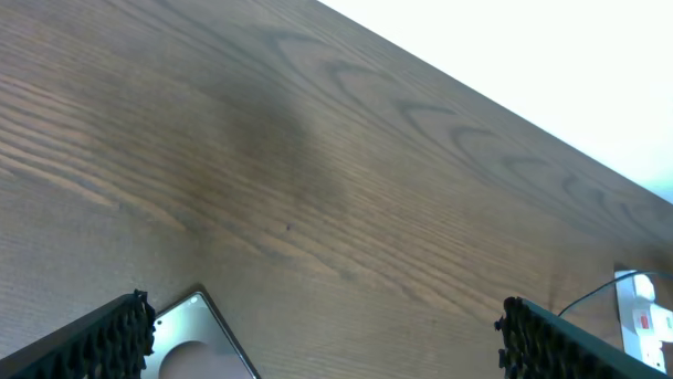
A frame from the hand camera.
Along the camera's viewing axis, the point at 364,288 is 38.7 cm out.
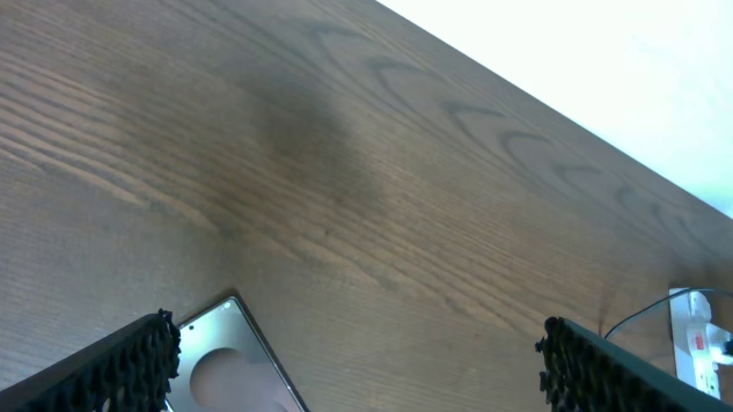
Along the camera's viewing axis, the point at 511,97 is 54.8 cm out.
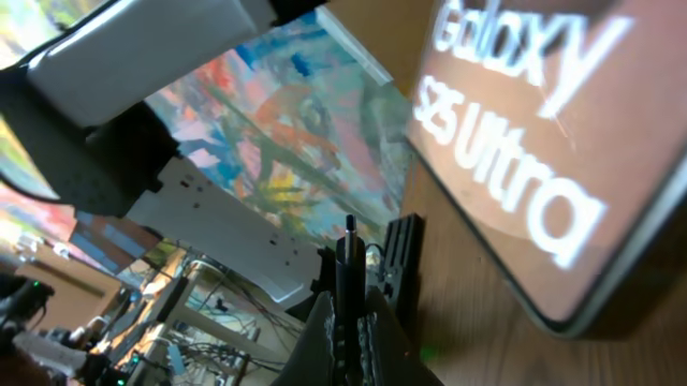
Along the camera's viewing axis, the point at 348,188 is 121.5 cm out.
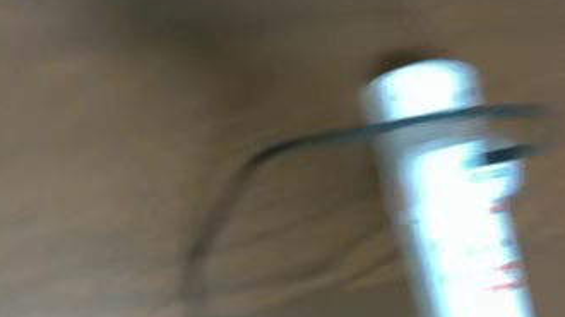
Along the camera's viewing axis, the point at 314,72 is 41.2 cm out.
